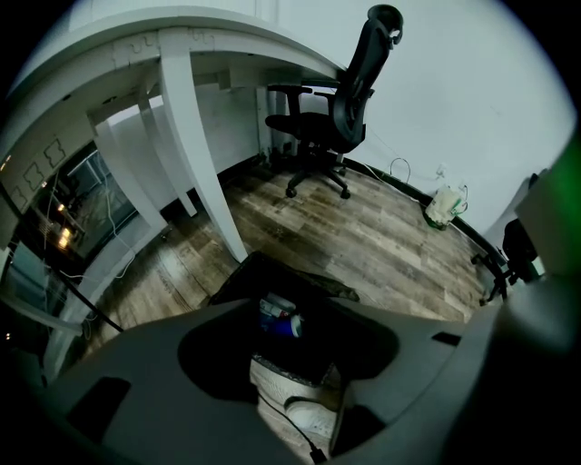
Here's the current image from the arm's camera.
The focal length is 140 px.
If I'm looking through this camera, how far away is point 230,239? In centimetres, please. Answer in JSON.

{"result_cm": 45.4}

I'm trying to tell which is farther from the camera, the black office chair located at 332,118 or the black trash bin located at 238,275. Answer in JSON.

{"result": "black office chair"}

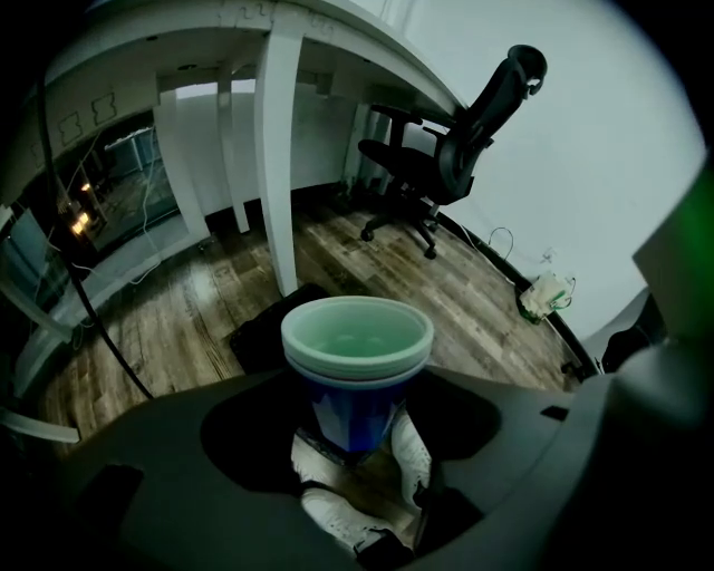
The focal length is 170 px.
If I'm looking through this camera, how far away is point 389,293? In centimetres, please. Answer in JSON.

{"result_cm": 72.9}

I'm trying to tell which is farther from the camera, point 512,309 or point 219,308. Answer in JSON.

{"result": "point 512,309"}

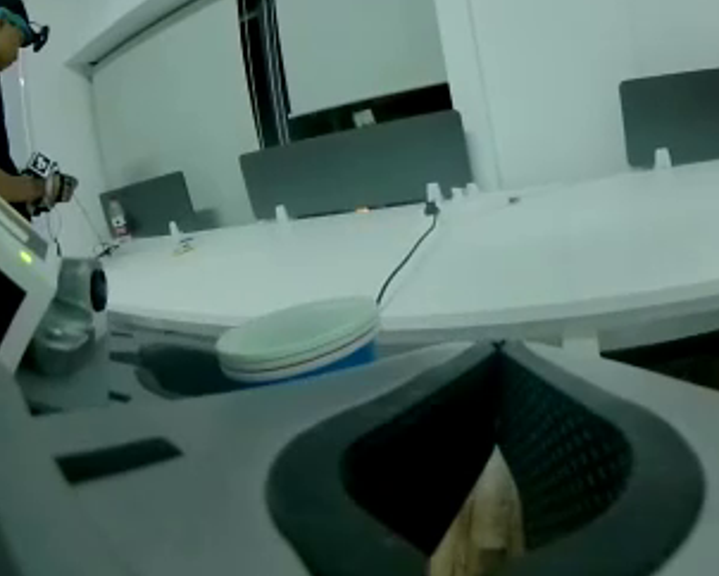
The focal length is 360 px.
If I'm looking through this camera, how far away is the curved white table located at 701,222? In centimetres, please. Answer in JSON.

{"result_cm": 38.9}

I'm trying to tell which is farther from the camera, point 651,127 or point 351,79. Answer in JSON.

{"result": "point 351,79"}

